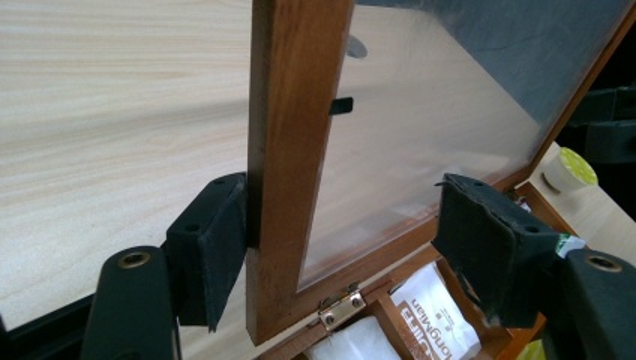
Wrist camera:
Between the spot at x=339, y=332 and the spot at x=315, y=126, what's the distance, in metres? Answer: about 0.11 metres
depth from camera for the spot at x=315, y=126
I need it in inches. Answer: about 3 inches
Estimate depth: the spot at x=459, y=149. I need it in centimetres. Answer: about 17 centimetres
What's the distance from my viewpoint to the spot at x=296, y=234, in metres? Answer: about 0.09 metres
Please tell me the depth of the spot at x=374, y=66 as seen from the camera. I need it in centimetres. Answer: about 8 centimetres
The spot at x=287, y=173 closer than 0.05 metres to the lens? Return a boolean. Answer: false
